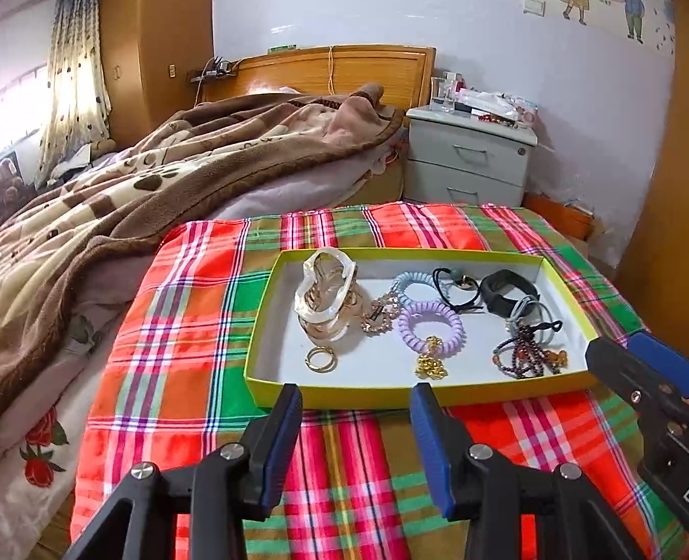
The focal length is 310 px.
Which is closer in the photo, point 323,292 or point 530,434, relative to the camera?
point 530,434

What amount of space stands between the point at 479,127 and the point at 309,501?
0.95 meters

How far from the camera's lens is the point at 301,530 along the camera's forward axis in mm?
133

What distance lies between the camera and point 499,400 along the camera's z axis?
0.626ft

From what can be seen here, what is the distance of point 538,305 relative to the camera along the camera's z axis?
0.859 ft

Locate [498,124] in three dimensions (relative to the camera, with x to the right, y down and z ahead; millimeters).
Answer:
(468, -498, 804)

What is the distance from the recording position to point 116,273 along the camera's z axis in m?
0.39

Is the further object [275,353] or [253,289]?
[253,289]

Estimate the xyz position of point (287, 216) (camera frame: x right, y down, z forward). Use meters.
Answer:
(-0.077, -0.087, 0.414)

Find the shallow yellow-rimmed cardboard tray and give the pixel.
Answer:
[278,393]

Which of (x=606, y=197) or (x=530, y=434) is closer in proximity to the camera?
(x=530, y=434)

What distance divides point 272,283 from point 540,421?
9.60 inches

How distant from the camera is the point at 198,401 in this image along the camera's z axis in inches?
7.84

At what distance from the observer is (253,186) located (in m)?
0.57

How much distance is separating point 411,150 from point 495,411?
89.6cm

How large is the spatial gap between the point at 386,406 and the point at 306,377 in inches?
2.46

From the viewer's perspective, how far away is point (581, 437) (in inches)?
6.41

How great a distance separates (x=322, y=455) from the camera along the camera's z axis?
6.75 inches
